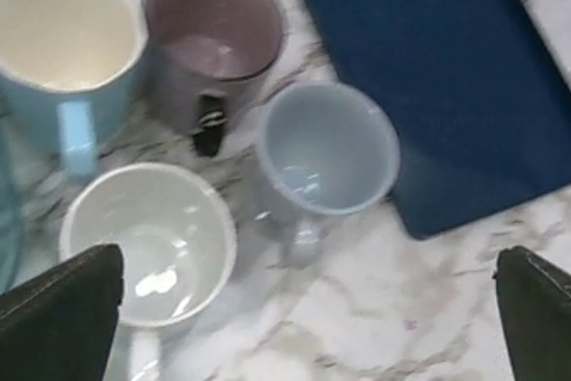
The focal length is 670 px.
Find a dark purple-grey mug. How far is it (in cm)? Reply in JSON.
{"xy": [216, 29], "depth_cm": 47.2}
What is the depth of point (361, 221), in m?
0.489
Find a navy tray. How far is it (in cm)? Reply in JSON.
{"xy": [424, 24], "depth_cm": 58.1}
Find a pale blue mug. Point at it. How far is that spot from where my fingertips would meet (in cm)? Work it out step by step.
Where the fingertips would meet: pixel (307, 262), depth ≈ 14.9 cm
Pale blue mug: pixel (62, 26), depth ≈ 37.2 cm
Ahead = object depth - fingertip depth = 37.2 - 14.9 = 22.3 cm
Right of the fingertips ≈ -14.7 cm
Down from the fingertips ≈ -10.4 cm
Straight-line distance = sqrt(ahead^2 + right^2 + down^2) = sqrt(22.3^2 + (-14.7)^2 + (-10.4)^2) = 28.7 cm
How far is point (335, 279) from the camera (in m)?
0.465
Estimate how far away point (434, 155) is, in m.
0.530
